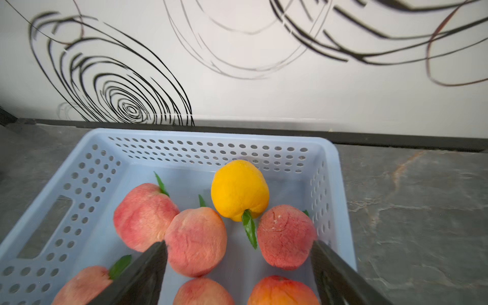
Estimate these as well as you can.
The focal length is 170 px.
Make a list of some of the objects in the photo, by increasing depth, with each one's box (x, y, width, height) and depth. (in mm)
red peach: [257, 205, 60, 65], 163 mm
red peach: [165, 207, 62, 70], 169 mm
red peach: [51, 266, 61, 39], 177 mm
yellow fruit: [211, 160, 58, 62], 189 mm
red peach: [113, 183, 66, 69], 191 mm
light blue plastic basket: [0, 129, 356, 176], 234 mm

